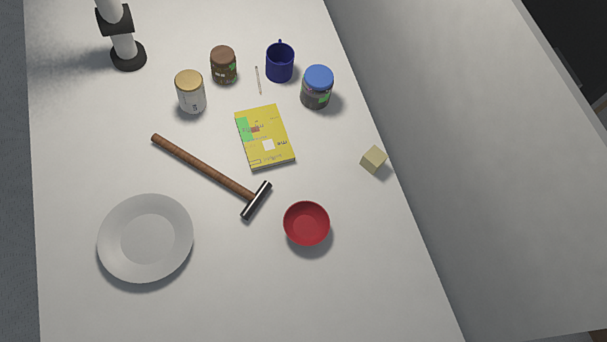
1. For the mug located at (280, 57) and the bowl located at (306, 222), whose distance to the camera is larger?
It's the mug.
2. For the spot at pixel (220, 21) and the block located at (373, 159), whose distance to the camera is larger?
It's the spot at pixel (220, 21).
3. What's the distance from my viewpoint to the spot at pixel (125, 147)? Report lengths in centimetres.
Roughly 115.0 cm.
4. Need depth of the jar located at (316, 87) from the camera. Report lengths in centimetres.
Around 116.6 cm.
